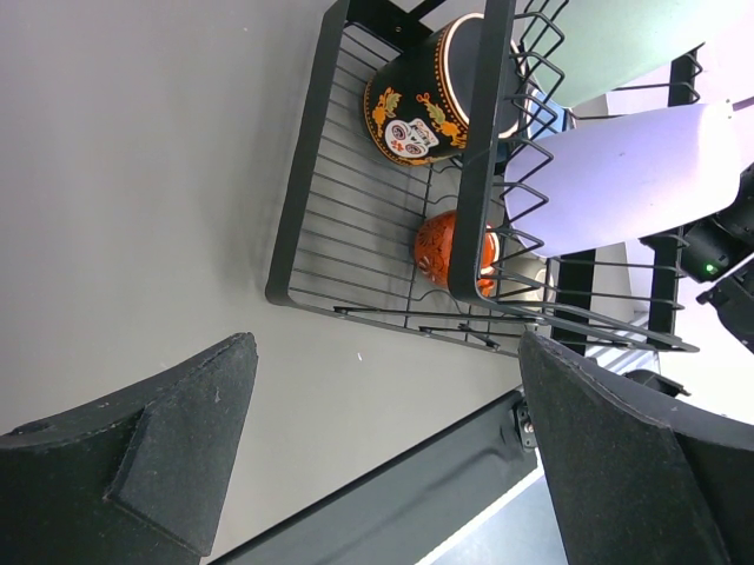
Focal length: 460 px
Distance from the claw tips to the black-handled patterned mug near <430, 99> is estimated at 11 inches.
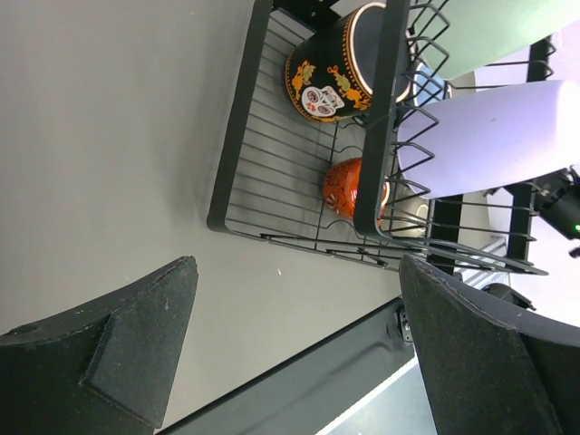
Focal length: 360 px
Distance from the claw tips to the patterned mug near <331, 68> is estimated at 11 inches.
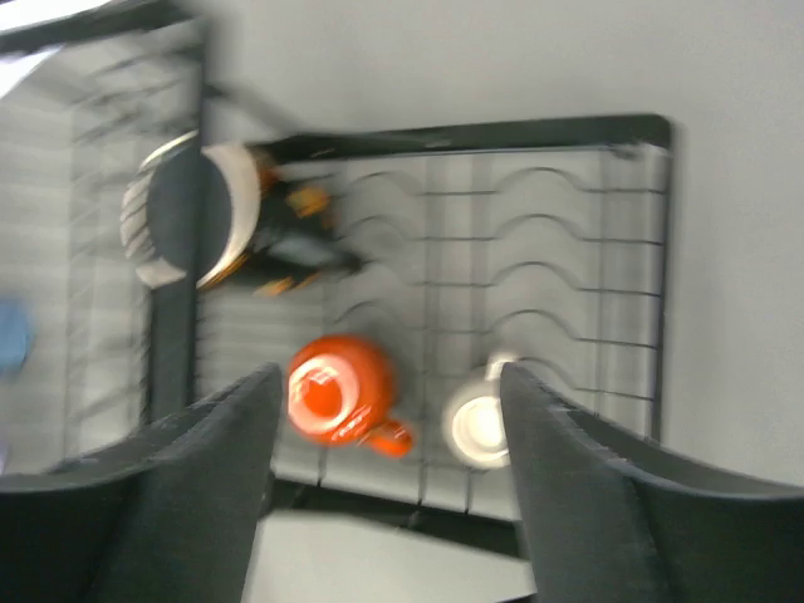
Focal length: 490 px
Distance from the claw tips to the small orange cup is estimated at 8 inches.
